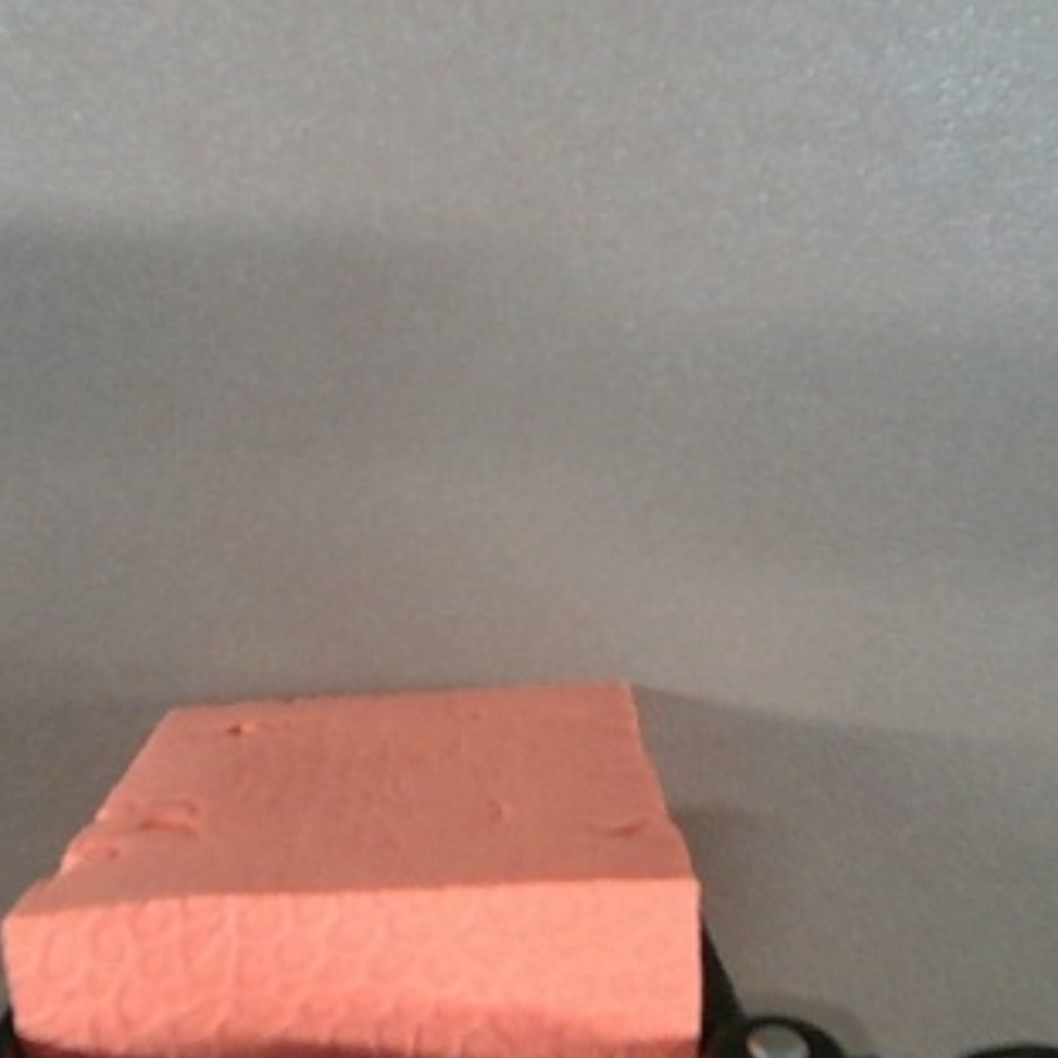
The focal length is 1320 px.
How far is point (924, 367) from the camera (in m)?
0.159
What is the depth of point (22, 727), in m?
0.174
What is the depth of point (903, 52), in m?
0.153
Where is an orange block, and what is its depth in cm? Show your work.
Location: (357, 971)
Endpoints: (8, 964), (696, 964)
Size in the image = 696 - 8 = 688 px
Actual size ≈ 5.8 cm
Distance from the camera = focal length * actual size / size in the image = 1320 * 5.8 / 688 = 11.1 cm
